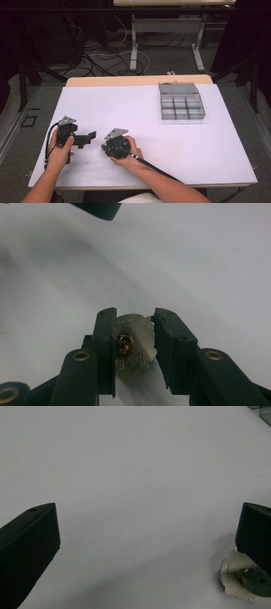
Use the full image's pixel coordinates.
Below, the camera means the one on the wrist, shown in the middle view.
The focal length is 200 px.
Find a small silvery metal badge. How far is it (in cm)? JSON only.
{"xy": [134, 341], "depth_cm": 9.2}
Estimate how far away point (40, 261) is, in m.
0.17
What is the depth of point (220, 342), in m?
0.12
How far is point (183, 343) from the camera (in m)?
0.07
